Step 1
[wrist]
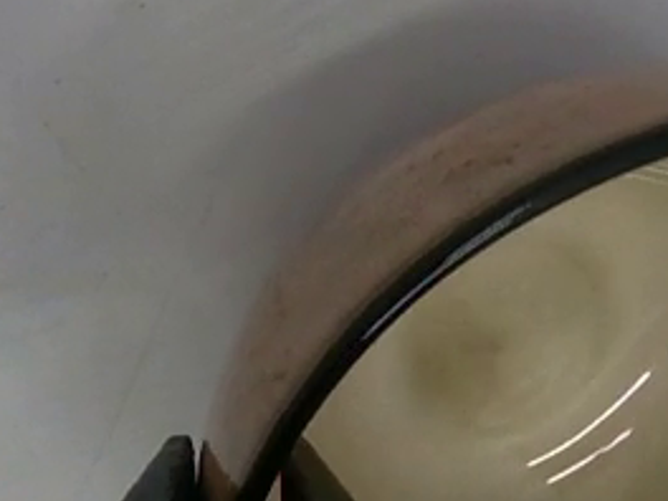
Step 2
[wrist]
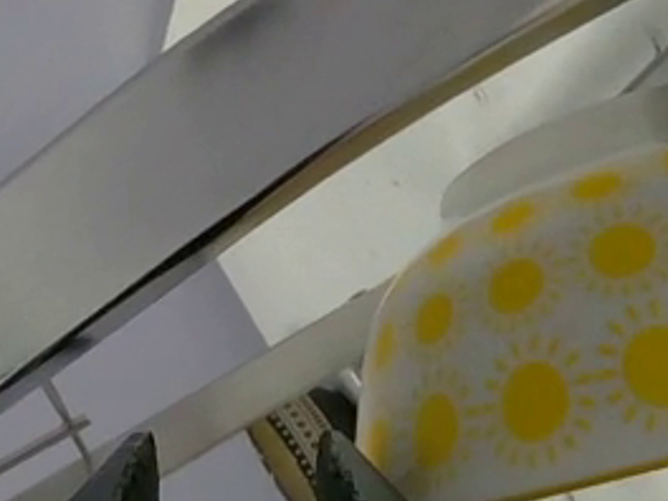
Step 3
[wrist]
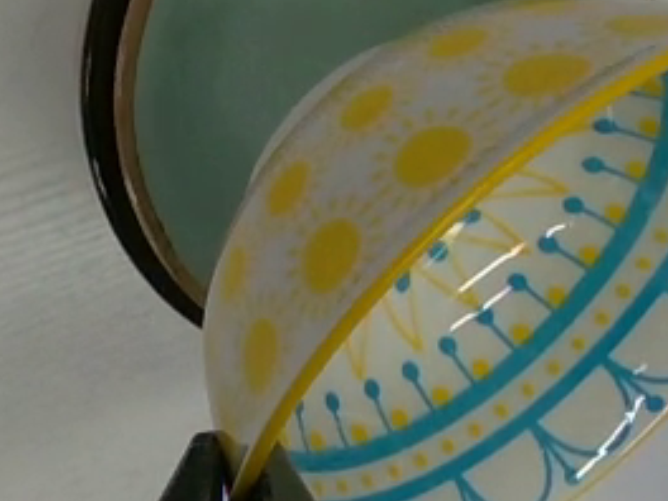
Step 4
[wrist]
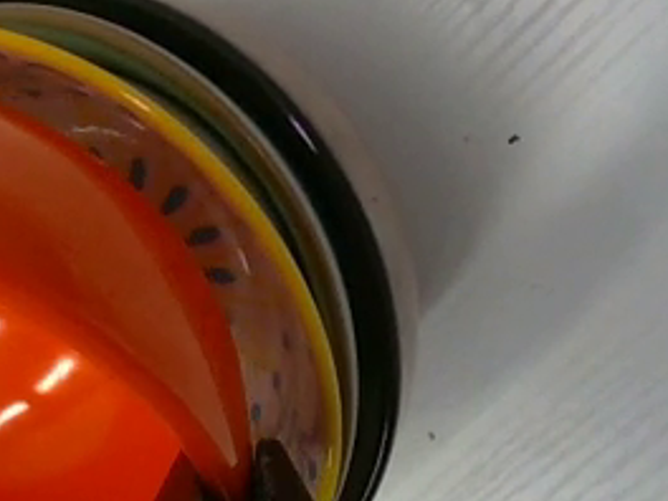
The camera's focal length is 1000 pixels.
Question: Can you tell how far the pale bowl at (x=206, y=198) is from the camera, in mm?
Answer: about 140 millimetres

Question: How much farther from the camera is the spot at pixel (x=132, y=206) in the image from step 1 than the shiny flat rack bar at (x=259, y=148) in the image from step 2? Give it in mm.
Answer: 61 millimetres

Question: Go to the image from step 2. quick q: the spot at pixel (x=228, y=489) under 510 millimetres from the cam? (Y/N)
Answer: N

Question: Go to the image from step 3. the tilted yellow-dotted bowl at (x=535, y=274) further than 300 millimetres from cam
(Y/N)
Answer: N

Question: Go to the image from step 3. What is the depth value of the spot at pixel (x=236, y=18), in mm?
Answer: about 246 millimetres

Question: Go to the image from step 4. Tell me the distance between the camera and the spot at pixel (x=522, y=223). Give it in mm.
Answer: about 220 millimetres

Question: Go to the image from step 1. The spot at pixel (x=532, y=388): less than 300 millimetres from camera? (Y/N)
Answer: Y

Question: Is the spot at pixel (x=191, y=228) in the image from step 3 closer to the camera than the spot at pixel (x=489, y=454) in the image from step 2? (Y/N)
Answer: N

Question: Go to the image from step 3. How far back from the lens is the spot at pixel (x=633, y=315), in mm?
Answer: about 185 millimetres

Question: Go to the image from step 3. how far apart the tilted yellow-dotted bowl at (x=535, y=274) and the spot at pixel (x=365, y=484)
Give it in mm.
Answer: about 49 millimetres

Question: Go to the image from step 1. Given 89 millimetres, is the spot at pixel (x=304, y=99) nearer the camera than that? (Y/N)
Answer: N

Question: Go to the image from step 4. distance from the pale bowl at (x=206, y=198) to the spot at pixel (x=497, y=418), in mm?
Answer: about 119 millimetres

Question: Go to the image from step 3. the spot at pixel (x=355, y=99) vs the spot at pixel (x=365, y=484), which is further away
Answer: the spot at pixel (x=365, y=484)

